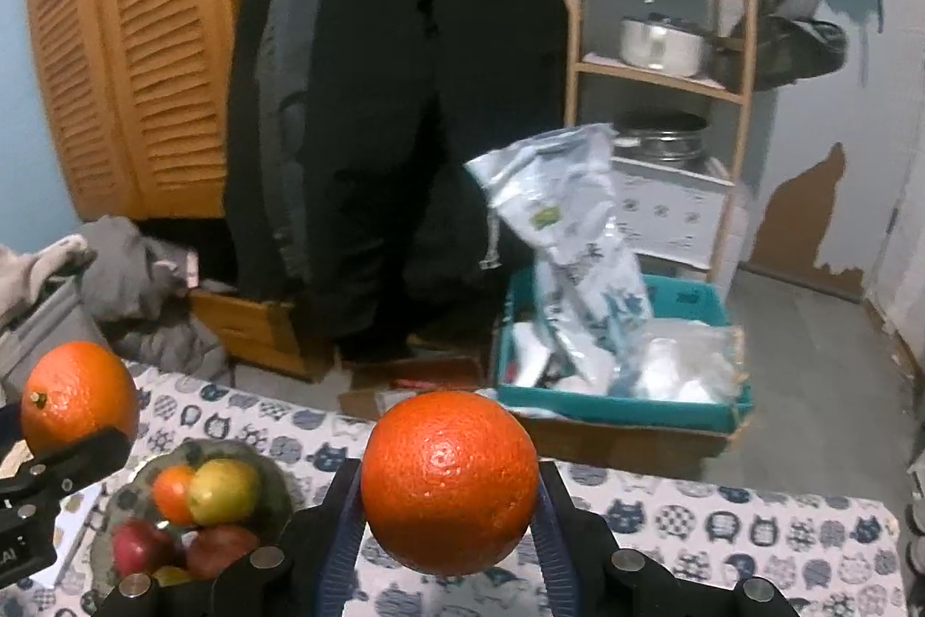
Sharing only one half of the picture, left or right, which half would mostly show the red apple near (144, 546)?
A. right B. left
B
Using a heat-style depth colormap where near is light and far is dark, would the dark orange near (451, 469) or the red apple be the darker patch? Select the dark orange near (451, 469) or the red apple.
A. the dark orange B. the red apple
B
Counting the dark orange near (451, 469) and the red apple, how many lie further left in the image than the red apple: one or none?
A. one B. none
B
